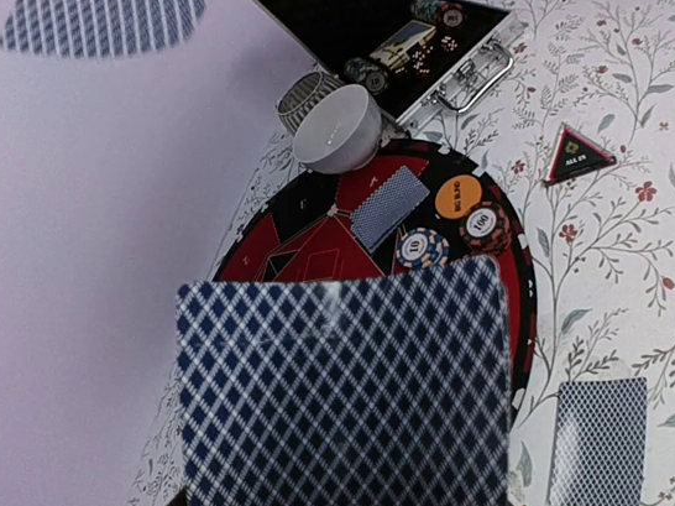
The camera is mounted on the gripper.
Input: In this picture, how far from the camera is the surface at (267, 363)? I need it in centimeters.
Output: around 6.8cm
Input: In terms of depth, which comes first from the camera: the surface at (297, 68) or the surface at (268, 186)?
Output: the surface at (268, 186)
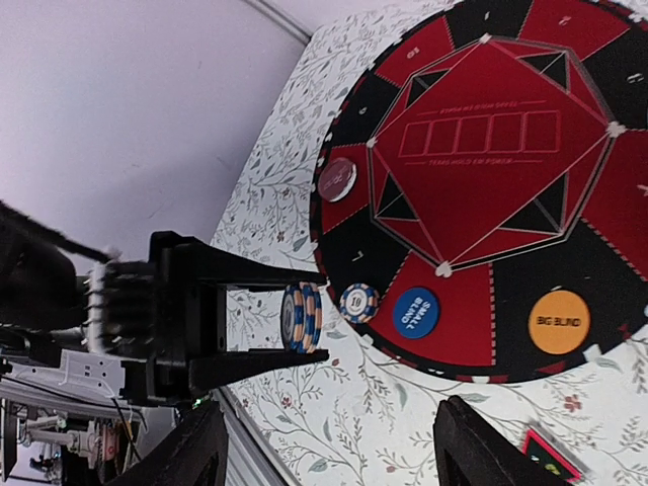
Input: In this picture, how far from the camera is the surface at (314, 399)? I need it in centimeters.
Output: around 36.9cm
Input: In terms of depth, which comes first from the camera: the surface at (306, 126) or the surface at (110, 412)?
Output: the surface at (306, 126)
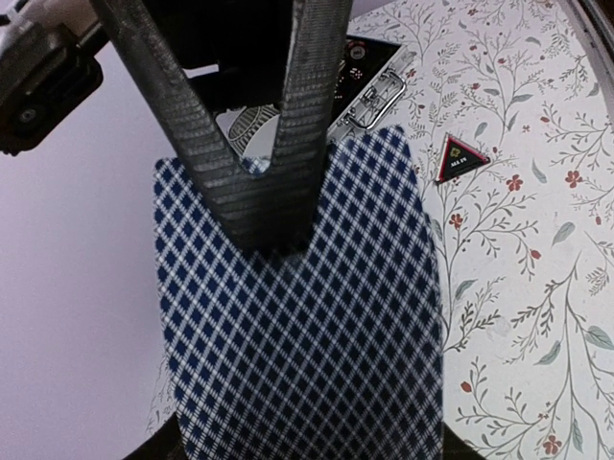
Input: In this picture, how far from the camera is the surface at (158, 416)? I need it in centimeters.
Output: around 50.9cm
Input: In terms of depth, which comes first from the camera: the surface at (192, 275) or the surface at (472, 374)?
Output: the surface at (192, 275)
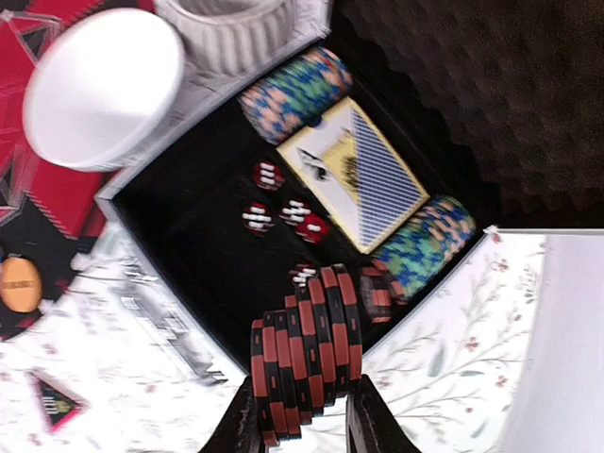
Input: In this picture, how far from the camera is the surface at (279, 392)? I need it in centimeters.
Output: around 7.2cm
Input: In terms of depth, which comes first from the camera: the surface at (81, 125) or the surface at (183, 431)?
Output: the surface at (81, 125)
